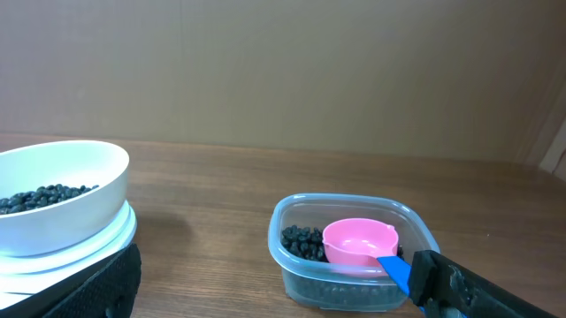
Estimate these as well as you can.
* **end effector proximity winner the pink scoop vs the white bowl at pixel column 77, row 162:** the pink scoop
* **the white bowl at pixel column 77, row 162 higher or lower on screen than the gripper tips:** higher
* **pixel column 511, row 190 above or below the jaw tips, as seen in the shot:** above
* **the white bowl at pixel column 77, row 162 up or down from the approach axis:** down
